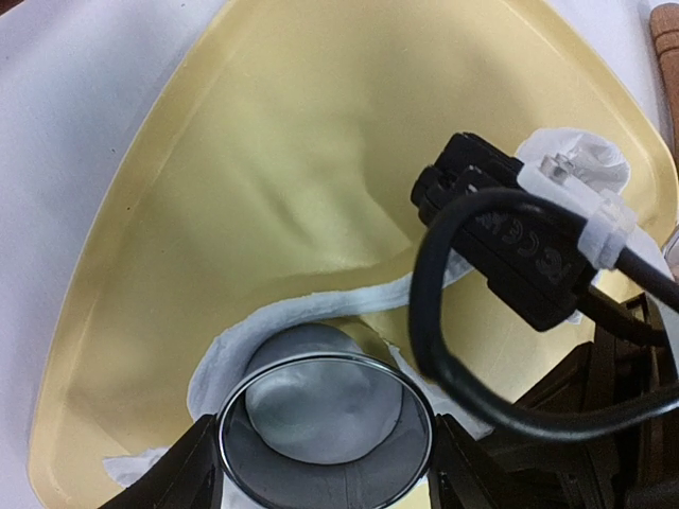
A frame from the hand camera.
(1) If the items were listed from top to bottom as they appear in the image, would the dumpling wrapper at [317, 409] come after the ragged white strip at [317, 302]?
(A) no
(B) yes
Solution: (B)
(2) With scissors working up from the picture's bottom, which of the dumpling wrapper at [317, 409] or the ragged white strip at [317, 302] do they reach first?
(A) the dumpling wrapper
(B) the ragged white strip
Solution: (A)
